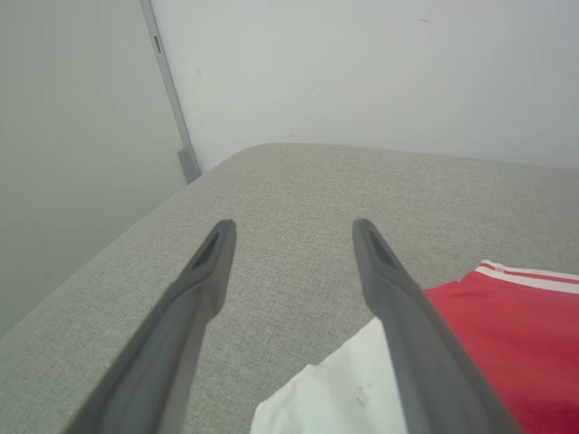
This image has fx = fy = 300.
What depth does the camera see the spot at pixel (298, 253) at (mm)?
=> 271
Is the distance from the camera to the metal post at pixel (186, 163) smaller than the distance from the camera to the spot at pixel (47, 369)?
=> No.
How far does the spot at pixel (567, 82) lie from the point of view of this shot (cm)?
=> 44.0
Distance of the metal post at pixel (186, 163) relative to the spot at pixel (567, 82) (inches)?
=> 35.3
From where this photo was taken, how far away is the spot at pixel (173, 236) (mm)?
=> 326
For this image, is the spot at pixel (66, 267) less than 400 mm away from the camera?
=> No.
